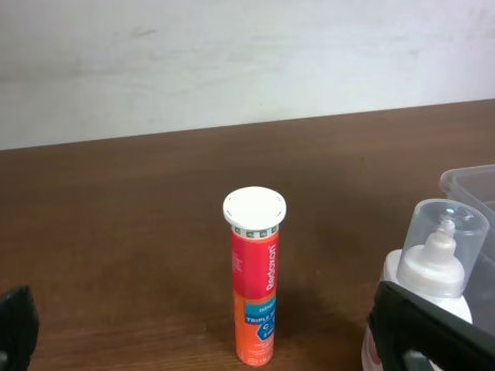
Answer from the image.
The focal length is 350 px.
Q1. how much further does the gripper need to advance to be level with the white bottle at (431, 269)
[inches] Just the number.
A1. 3.0

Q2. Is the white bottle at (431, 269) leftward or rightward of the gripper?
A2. right

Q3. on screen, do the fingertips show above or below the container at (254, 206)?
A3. Below.

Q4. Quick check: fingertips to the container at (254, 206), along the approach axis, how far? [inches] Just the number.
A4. 3.6

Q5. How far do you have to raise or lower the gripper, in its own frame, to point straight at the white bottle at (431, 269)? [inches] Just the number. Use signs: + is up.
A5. -2.1

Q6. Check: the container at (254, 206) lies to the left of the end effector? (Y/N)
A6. N.

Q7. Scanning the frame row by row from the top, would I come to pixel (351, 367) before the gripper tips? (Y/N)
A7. N.

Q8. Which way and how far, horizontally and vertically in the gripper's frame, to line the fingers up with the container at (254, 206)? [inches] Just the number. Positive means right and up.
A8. 1.0, -0.9

